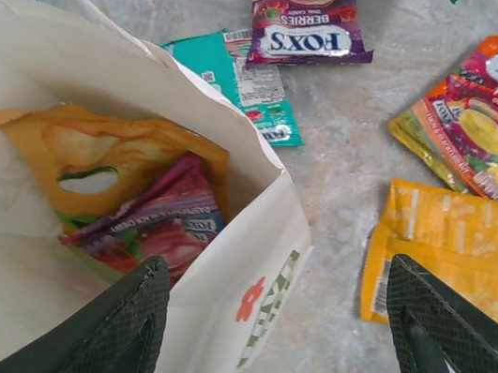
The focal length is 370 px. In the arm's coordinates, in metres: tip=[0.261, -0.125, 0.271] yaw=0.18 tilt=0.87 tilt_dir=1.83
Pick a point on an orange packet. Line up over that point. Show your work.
Orange packet: at (92, 161)
Where the gripper would land: (306, 292)
Offset right in the image ≈ -0.139 m
Offset up in the image ≈ 0.082 m
Image right, in the arm's axes = (cos(yaw), sin(yaw)) = (cos(0.18), sin(0.18)) = (0.984, 0.179)
Image up, in the arm's axes = (-sin(yaw), cos(yaw)) = (-0.179, 0.984)
Move = offset right × image right + offset up × image up = -0.139 × (0.984, 0.179) + 0.082 × (-0.179, 0.984) = (-0.151, 0.056) m
Target = tip + move = (0.261, -0.125) + (-0.151, 0.056) = (0.110, -0.069) m
Distance to move = √((-0.151)² + 0.056²) = 0.161 m
Already lined up (within 0.02 m)? 0.161 ≥ 0.02, so no
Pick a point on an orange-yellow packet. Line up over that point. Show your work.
Orange-yellow packet: at (492, 126)
Where the gripper would land: (306, 292)
Offset right in the image ≈ 0.186 m
Offset up in the image ≈ 0.144 m
Image right, in the arm's axes = (cos(yaw), sin(yaw)) = (cos(0.18), sin(0.18)) = (0.984, 0.179)
Image up, in the arm's axes = (-sin(yaw), cos(yaw)) = (-0.179, 0.984)
Move = offset right × image right + offset up × image up = 0.186 × (0.984, 0.179) + 0.144 × (-0.179, 0.984) = (0.157, 0.175) m
Target = tip + move = (0.261, -0.125) + (0.157, 0.175) = (0.418, 0.050) m
Distance to move = √(0.157² + 0.175²) = 0.235 m
Already lined up (within 0.02 m)? 0.235 ≥ 0.02, so no
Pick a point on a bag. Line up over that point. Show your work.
Bag: at (42, 56)
Where the gripper would land: (306, 292)
Offset right in the image ≈ -0.129 m
Offset up in the image ≈ 0.115 m
Image right, in the arm's axes = (cos(yaw), sin(yaw)) = (cos(0.18), sin(0.18)) = (0.984, 0.179)
Image up, in the arm's axes = (-sin(yaw), cos(yaw)) = (-0.179, 0.984)
Move = offset right × image right + offset up × image up = -0.129 × (0.984, 0.179) + 0.115 × (-0.179, 0.984) = (-0.148, 0.090) m
Target = tip + move = (0.261, -0.125) + (-0.148, 0.090) = (0.113, -0.035) m
Distance to move = √((-0.148)² + 0.090²) = 0.173 m
Already lined up (within 0.02 m)? 0.173 ≥ 0.02, so no
